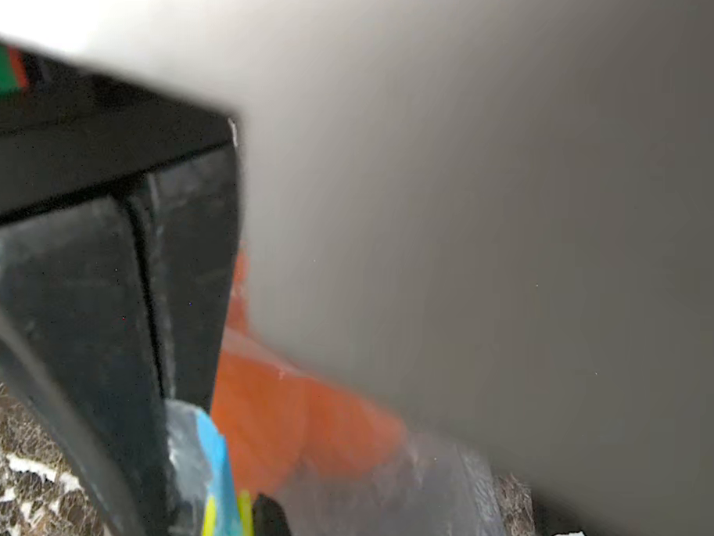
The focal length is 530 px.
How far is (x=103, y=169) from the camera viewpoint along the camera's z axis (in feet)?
0.23

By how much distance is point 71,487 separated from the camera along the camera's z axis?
247 mm

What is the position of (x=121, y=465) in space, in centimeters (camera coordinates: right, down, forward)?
(-3.9, 3.1, 8.3)

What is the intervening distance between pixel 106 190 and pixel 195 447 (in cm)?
4.4

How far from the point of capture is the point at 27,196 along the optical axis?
62 mm

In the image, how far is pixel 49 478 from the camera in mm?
241

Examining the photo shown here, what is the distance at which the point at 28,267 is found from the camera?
0.203 ft

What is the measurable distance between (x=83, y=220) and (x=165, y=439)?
1.62 inches

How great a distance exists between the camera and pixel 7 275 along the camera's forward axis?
0.197 ft

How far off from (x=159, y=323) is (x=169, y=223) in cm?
1.6

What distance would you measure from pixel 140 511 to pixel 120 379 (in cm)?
2.5

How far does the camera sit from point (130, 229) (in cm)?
7.6

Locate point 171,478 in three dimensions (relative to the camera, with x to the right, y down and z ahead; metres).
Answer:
(-0.034, 0.035, 0.092)

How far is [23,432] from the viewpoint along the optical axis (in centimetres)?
23.7

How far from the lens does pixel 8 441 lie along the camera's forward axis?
0.23 meters

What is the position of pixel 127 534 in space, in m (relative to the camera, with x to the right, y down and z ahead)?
(-0.044, 0.047, 0.096)
